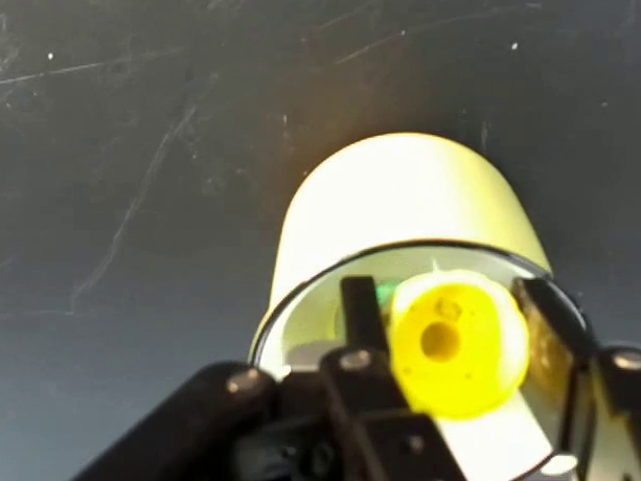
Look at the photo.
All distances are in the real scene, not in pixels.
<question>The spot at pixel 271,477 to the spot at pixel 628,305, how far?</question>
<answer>225 millimetres</answer>
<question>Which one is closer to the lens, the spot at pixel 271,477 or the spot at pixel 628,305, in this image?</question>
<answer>the spot at pixel 271,477</answer>
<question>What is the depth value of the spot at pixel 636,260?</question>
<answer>291 millimetres</answer>
